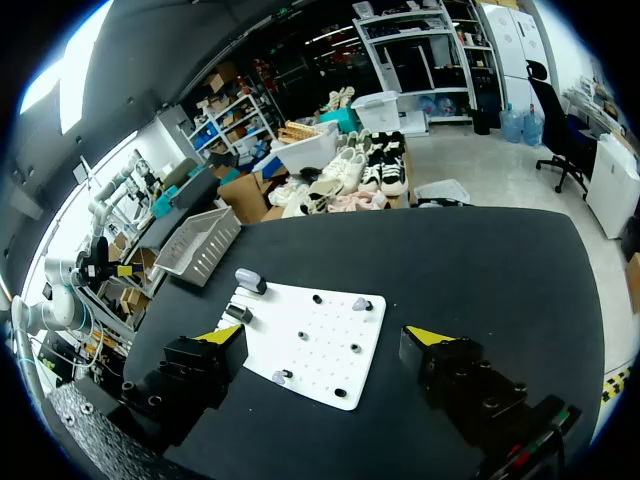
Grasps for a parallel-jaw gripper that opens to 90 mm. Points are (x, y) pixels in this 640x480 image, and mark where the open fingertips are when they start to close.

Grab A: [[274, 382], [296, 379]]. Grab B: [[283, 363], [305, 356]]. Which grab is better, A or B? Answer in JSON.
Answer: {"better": "A", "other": "misses"}

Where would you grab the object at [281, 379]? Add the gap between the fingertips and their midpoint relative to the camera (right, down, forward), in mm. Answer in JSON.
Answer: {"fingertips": [[285, 363], [286, 393]], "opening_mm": 45, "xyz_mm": [-51, 170, 242]}

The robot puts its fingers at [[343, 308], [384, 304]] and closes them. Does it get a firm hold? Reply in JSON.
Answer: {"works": true}

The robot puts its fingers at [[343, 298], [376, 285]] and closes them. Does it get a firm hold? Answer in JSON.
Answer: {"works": false, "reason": "misses"}

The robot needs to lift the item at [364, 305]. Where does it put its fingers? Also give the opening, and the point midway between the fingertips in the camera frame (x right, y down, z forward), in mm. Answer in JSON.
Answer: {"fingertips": [[345, 311], [381, 300]], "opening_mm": 52, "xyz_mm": [53, 75, 277]}

